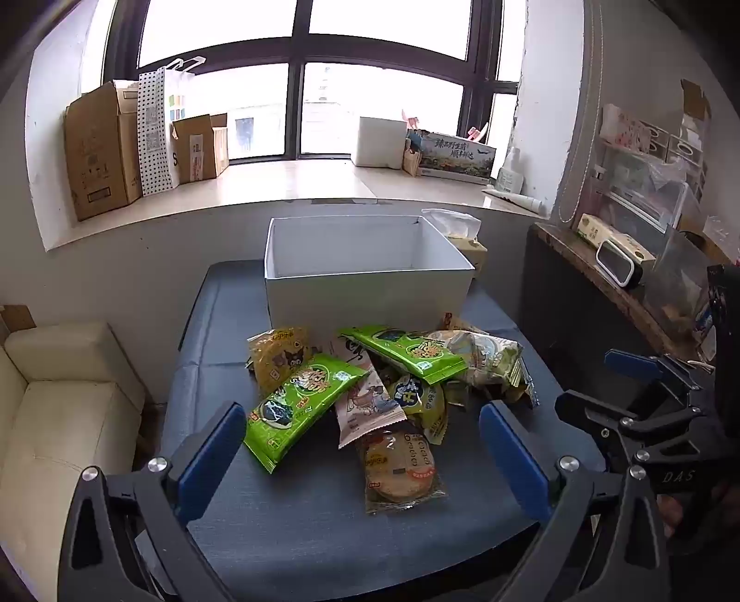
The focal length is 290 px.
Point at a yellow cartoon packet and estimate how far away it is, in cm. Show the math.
Position in the image: (278, 357)
Endpoints: (269, 330), (289, 376)
Size in pixels = √((289 − 269)² + (376 − 330)²) = 50 px
Real size ≈ 5.9 cm
Depth = focal length × real size ÷ size in pixels = 290 × 5.9 ÷ 50 = 34.2 cm
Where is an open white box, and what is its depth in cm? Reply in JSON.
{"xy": [366, 297], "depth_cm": 36.8}
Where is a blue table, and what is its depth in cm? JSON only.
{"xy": [287, 510], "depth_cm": 23.2}
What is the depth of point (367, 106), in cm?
87.7
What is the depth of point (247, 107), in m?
0.765
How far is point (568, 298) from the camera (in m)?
0.958
